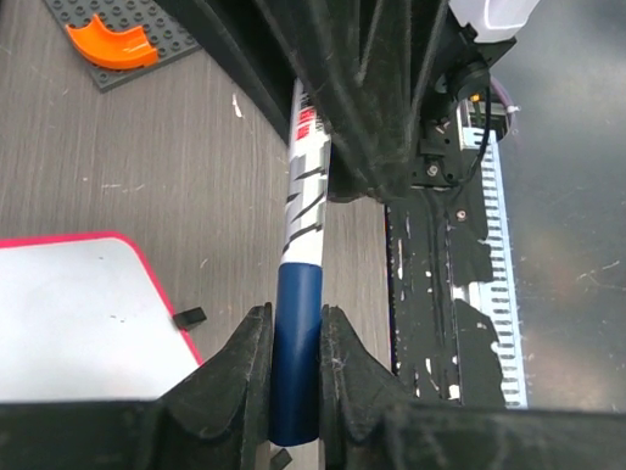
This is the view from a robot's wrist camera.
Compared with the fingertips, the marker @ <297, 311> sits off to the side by 2 mm to the right.
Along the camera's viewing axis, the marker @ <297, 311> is 123 mm out.
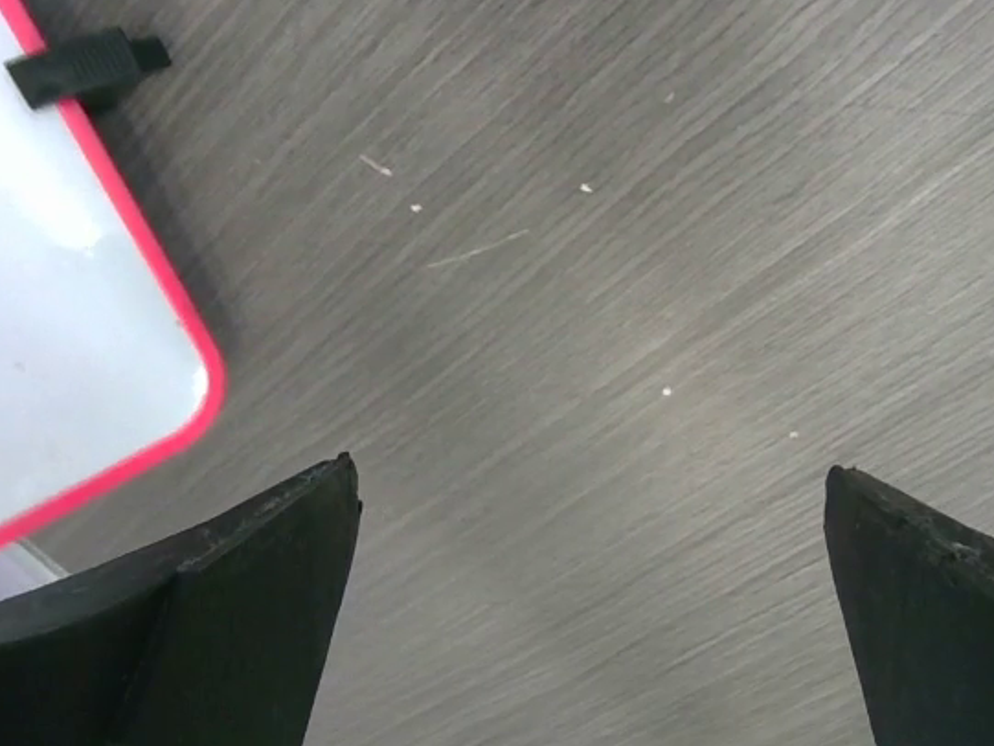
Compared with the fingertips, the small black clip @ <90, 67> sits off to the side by 140 mm to the left.
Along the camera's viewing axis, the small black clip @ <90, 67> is 218 mm out.
